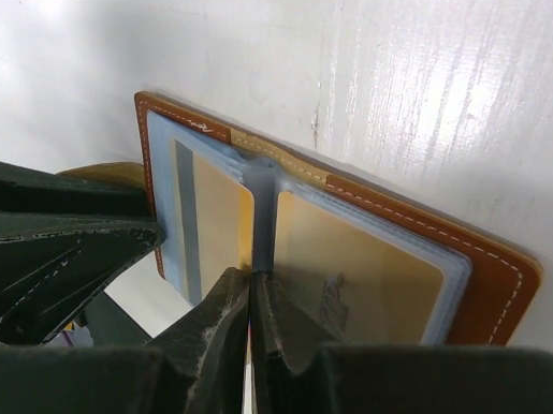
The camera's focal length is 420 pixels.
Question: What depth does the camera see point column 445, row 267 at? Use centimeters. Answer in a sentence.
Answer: Point column 445, row 267 lies at roughly 10.0 cm from the camera.

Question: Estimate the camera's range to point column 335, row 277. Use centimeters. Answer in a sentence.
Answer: Seen from the camera, point column 335, row 277 lies at a depth of 12.5 cm.

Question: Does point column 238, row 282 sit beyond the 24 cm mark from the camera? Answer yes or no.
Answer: No.

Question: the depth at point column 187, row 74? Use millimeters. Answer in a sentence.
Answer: The distance from the camera to point column 187, row 74 is 150 mm.

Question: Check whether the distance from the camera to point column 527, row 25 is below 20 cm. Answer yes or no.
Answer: Yes.

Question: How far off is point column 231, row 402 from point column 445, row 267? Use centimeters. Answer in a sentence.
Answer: As the crow flies, point column 445, row 267 to point column 231, row 402 is 5.8 cm.

